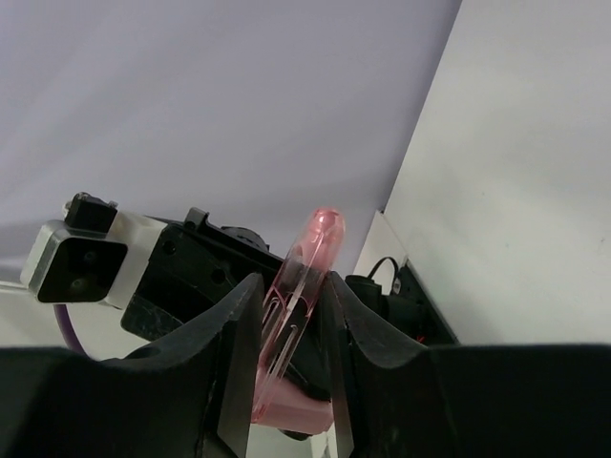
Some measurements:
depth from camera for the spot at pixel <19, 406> 3.1 cm
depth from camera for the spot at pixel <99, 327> 84.5 cm
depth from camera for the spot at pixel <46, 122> 62.4 cm
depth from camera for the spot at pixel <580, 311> 31.1 cm
